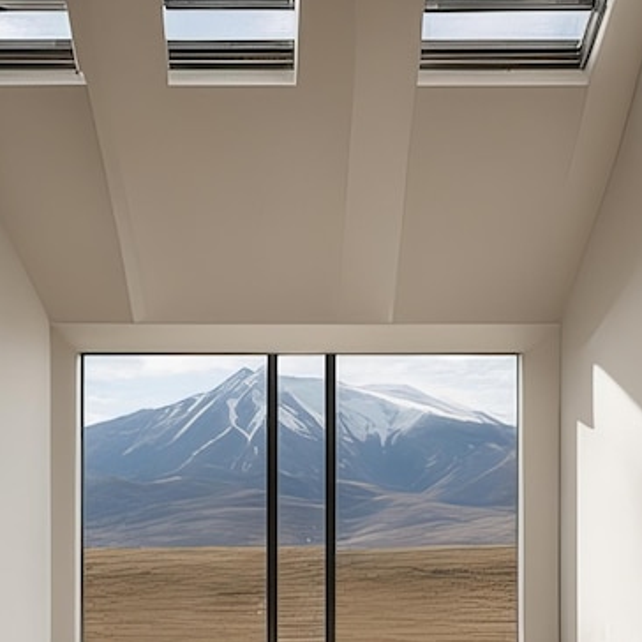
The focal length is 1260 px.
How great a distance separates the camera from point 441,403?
10.1 m

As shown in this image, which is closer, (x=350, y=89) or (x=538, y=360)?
(x=350, y=89)

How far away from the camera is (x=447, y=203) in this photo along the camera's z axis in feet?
27.8

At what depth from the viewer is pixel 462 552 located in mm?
10029

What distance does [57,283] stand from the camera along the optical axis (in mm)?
8976

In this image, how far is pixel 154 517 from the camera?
9.94 metres

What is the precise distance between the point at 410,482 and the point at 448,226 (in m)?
2.43

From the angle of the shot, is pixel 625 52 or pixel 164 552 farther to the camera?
pixel 164 552

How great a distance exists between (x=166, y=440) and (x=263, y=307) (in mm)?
1543

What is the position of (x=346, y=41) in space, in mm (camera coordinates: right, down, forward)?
(145, -1600, 7377)

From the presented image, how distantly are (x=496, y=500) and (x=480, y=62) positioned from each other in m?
3.75

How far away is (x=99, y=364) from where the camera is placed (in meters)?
10.0

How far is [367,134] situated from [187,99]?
3.66 feet

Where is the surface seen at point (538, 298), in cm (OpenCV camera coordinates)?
(160, -16, 934)

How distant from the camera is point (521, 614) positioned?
31.6ft

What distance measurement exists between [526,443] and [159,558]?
3.01 meters

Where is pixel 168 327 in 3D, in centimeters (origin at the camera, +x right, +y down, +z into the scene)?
(-114, 5, 942)

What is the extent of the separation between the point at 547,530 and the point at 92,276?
12.9 feet

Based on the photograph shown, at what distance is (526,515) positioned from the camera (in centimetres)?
965

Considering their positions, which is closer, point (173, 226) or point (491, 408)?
point (173, 226)

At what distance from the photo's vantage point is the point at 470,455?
10.1 meters
